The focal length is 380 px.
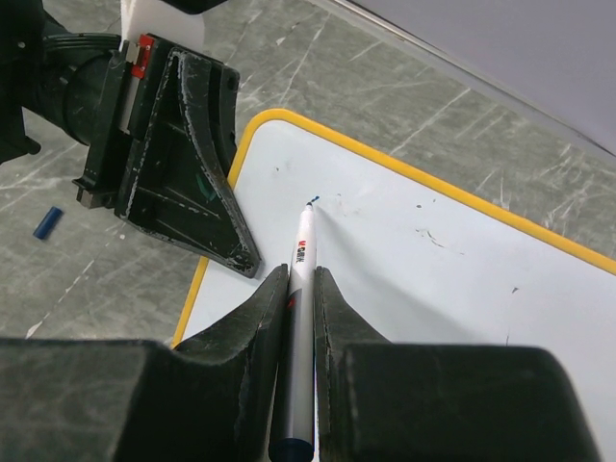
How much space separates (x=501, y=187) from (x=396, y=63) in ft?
0.782

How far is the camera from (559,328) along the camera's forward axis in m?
0.186

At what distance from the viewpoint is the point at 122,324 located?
43.0 centimetres

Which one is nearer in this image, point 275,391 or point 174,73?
point 275,391

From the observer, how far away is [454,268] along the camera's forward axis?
0.636ft

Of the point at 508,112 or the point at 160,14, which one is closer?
the point at 160,14

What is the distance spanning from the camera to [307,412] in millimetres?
85

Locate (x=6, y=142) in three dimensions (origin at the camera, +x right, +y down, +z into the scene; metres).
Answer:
(-0.202, -0.056, 0.244)

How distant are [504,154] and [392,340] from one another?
1.385 feet

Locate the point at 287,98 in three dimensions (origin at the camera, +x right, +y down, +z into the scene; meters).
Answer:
(-0.040, -0.184, 0.532)

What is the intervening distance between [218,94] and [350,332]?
174mm

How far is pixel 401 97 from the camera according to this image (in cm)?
54.3

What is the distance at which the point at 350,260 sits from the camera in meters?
0.205

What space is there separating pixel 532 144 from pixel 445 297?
438 millimetres

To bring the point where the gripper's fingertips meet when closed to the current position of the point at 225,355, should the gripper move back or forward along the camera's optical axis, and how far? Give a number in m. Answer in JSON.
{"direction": "back", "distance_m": 0.081}

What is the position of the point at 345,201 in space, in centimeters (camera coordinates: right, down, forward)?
(1.6, -1.5, 20.0)

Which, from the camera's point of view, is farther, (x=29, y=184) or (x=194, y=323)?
(x=29, y=184)

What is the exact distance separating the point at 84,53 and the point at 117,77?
41 mm

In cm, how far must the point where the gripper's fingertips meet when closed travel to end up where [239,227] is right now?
7.4

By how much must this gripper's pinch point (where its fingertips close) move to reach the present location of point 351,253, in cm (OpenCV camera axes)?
(2.5, -0.5, 5.5)

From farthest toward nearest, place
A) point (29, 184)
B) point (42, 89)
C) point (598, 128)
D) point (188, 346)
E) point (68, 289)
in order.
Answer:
point (598, 128) > point (29, 184) > point (68, 289) > point (42, 89) > point (188, 346)

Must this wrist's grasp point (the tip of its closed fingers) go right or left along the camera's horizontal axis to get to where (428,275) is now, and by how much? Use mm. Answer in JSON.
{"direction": "right", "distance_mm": 64}

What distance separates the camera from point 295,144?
20.1 cm

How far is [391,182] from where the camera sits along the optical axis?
0.193 metres

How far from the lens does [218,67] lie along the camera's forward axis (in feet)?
0.690

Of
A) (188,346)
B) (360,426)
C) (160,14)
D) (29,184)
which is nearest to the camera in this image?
(360,426)

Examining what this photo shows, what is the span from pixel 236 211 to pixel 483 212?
0.422 ft
